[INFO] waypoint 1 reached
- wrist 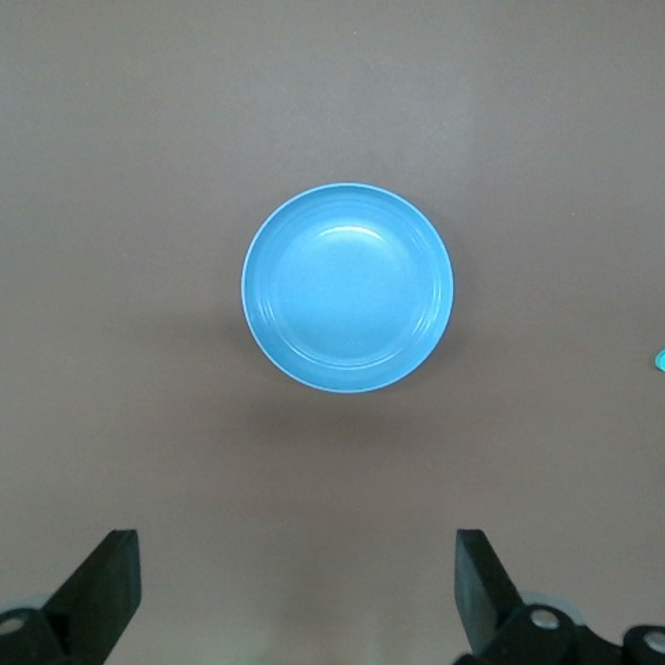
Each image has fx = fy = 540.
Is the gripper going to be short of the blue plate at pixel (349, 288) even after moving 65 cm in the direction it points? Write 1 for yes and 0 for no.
0
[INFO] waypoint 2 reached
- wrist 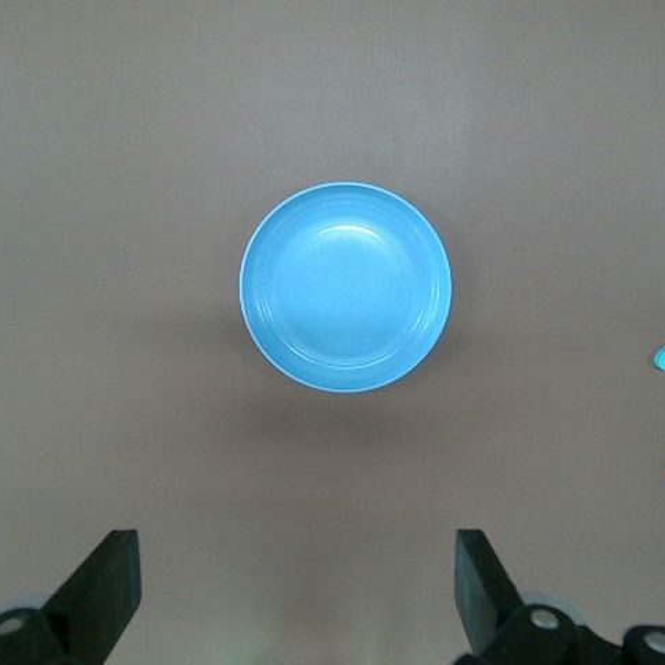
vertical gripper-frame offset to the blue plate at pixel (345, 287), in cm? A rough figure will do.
8 cm up
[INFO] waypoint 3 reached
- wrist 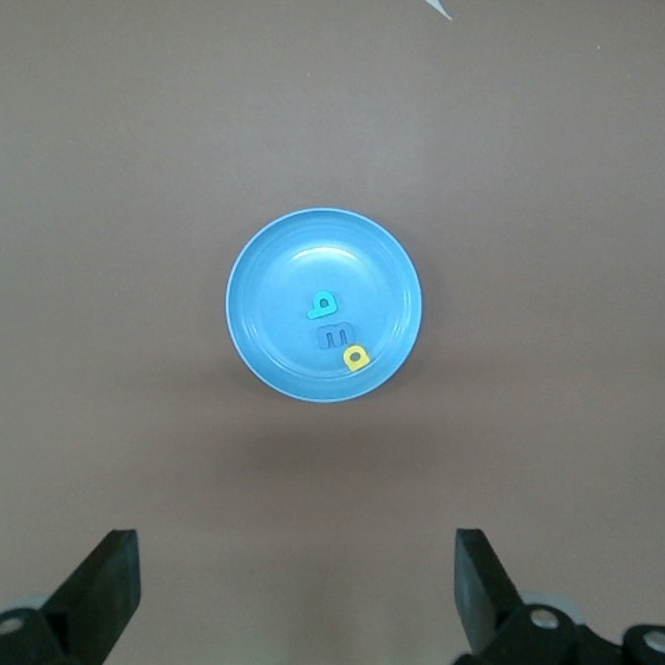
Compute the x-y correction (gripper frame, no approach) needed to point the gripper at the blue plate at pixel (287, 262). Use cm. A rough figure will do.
4 cm left; 11 cm up
